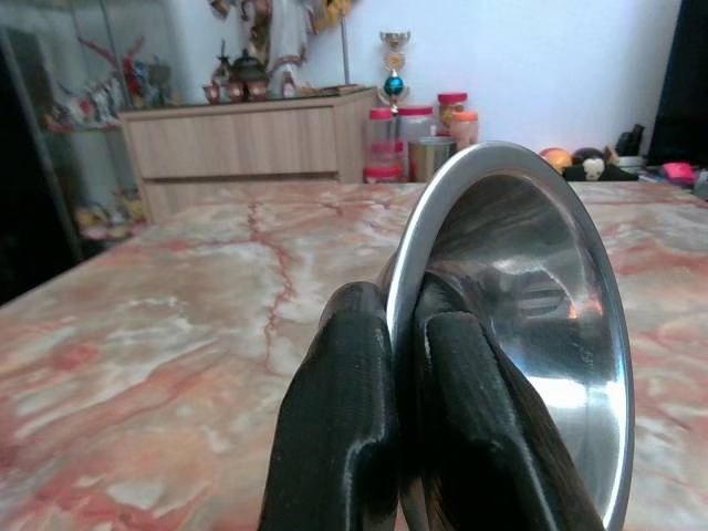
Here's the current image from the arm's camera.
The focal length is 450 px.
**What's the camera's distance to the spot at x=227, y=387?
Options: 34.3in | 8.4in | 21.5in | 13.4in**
13.4in

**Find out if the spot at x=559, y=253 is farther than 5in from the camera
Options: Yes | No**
Yes

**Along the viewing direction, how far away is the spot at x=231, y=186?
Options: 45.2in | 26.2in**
45.2in

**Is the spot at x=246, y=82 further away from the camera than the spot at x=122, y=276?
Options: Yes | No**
Yes

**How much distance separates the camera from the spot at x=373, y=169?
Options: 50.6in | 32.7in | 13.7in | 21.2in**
50.6in

